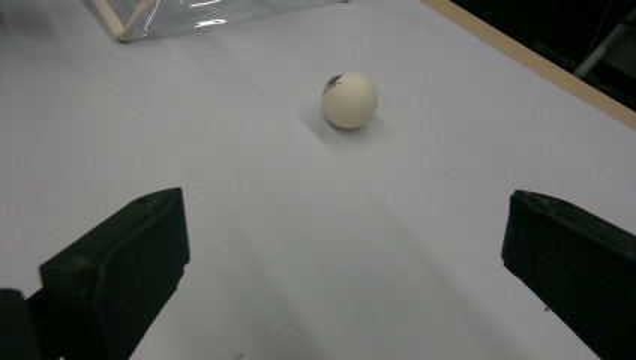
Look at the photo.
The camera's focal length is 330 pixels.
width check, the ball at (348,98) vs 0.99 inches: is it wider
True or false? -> True.
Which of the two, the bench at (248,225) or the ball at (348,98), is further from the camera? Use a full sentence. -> Comparing how far the bench at (248,225) and the ball at (348,98) are from the camera, the farther is the ball.
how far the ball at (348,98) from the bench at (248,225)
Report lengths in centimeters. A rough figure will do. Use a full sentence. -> The bench at (248,225) lies at a distance from the ball at (348,98) of about 10 centimeters.
